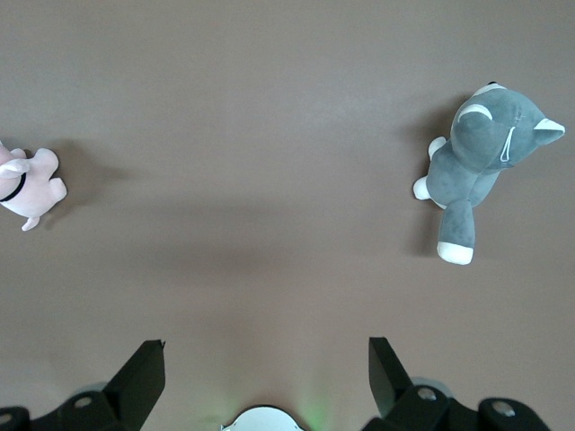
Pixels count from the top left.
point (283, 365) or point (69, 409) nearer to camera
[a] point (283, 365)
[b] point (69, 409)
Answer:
[b] point (69, 409)
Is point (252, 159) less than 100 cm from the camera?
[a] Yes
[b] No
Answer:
[a] Yes
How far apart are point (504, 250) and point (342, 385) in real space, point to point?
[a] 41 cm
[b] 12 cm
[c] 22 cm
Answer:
[a] 41 cm
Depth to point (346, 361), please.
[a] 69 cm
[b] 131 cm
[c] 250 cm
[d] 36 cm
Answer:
[a] 69 cm
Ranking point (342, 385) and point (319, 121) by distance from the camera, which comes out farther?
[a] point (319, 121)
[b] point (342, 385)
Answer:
[b] point (342, 385)
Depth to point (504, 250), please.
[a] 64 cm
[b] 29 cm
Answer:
[a] 64 cm
